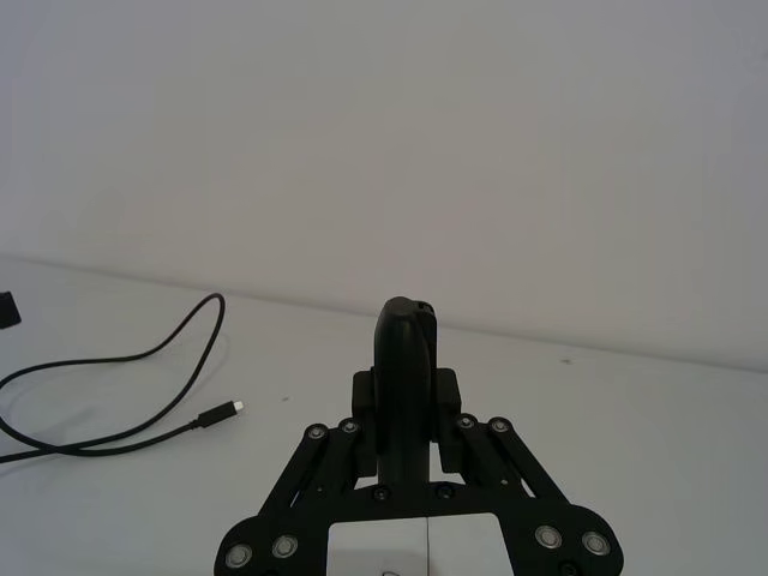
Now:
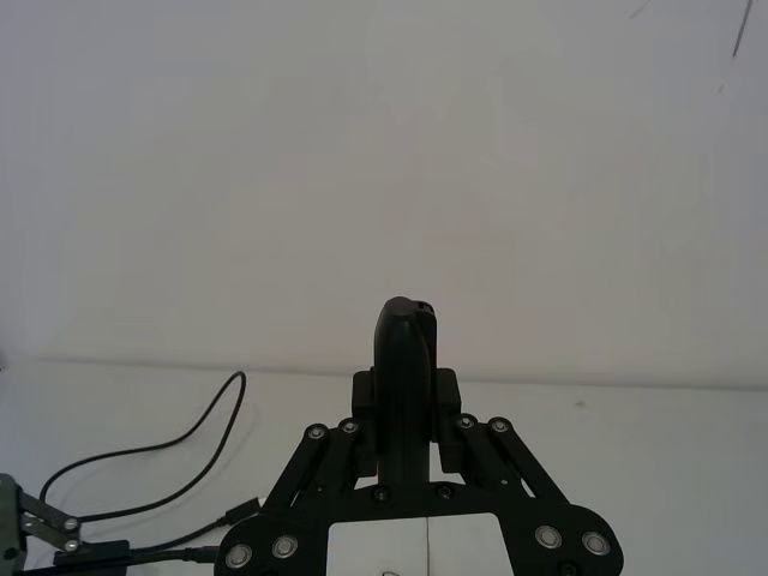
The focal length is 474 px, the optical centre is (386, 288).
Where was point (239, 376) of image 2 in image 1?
[216, 298]
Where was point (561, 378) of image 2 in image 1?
[546, 338]
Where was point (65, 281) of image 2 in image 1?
[31, 176]
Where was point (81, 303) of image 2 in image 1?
[47, 203]
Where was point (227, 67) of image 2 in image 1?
out of view
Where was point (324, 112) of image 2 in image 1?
[342, 18]
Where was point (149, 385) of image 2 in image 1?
[117, 299]
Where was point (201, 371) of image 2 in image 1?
[174, 290]
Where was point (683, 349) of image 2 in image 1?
[671, 321]
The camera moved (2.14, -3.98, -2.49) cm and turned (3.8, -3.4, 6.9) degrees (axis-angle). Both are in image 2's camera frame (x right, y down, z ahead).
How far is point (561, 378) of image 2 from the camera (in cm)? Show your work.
In image 1: (546, 338)
Lens distortion: small
Without the rotation = (546, 338) rotated by (-3.8, 3.4, -6.9) degrees = (586, 349)
Parallax in y = 349 - 378 = -29 px
Pixels from centre = 349 - 288 = 61 px
Depth = (focal length × move down - pixels from centre × move ahead) / parallax = (474 × (-3.98) - 61 × (-2.49)) / (-29) = (-1886.52 - (-151.89)) / (-29) = -1734.63 / (-29) = 59.8 cm
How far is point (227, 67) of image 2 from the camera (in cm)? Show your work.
In image 1: out of view, so can't triangulate
Depth ≈ 49.3 cm
